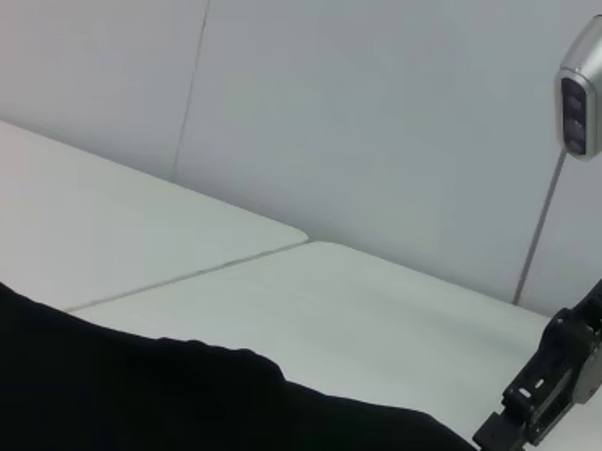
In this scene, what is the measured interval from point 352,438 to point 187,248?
33.5cm

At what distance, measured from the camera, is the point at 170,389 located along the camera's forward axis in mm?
522

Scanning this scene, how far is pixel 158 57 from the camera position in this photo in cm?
100.1

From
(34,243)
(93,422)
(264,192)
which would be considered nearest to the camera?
(93,422)

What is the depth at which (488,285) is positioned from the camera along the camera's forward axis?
89.8 cm

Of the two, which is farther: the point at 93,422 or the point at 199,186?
the point at 199,186

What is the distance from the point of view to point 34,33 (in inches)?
41.36

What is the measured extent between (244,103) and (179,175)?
103 millimetres

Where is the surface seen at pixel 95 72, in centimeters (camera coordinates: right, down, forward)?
(-21.3, -15.8, 103.0)

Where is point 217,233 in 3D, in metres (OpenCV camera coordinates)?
(-0.074, 0.007, 0.871)

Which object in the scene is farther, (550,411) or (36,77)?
(36,77)

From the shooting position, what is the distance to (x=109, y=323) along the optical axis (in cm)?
61.5

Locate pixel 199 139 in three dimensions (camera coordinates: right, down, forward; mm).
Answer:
(-102, -86, 994)

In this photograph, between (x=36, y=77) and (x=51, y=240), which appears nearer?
(x=51, y=240)

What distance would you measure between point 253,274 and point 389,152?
20.9cm

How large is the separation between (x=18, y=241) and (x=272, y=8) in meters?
0.36

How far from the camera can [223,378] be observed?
21.06 inches

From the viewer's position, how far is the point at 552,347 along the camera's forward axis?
515 millimetres

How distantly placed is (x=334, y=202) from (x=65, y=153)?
0.922ft

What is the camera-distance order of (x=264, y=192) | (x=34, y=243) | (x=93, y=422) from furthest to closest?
(x=264, y=192)
(x=34, y=243)
(x=93, y=422)

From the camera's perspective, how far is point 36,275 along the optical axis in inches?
26.06

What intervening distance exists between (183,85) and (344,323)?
0.37 metres

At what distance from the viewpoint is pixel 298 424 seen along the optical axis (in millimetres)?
509
